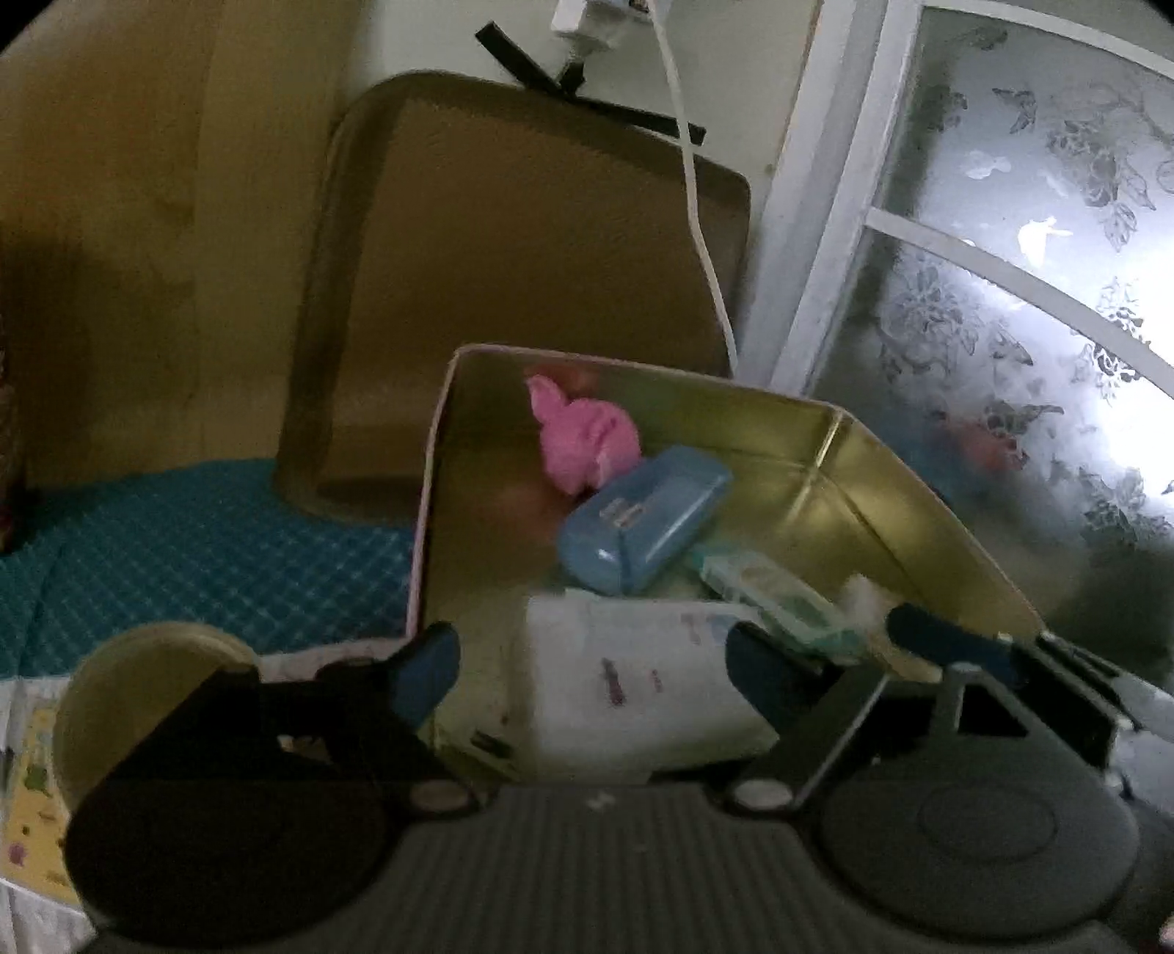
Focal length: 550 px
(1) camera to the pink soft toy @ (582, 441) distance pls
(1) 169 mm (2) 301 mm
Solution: (2) 301 mm
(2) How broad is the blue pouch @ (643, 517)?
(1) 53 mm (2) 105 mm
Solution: (1) 53 mm
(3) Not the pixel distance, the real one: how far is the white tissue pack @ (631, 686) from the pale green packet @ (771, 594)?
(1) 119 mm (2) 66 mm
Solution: (1) 119 mm
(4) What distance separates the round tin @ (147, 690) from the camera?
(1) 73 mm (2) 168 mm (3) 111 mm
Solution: (3) 111 mm
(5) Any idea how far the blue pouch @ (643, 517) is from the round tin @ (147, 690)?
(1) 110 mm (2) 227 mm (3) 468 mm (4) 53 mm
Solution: (2) 227 mm
